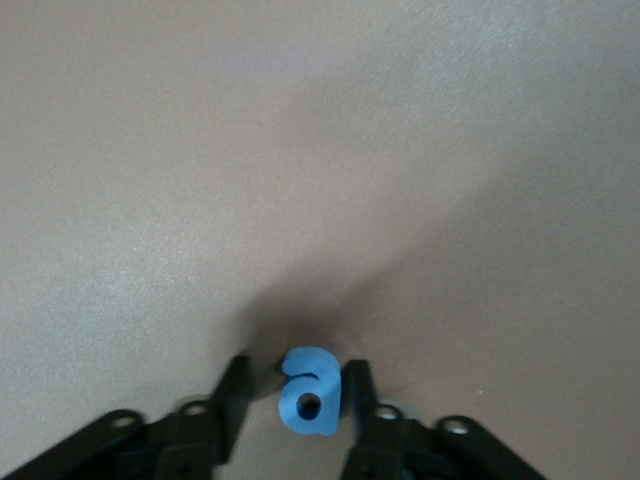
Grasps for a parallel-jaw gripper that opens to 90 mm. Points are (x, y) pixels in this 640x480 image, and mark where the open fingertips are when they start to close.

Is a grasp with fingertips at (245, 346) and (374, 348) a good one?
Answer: No

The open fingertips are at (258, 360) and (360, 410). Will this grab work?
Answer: No

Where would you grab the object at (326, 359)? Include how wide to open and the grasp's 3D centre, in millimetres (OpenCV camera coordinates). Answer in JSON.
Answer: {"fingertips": [[257, 394], [364, 390]], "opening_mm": 42, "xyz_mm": [-5, 59, 154]}

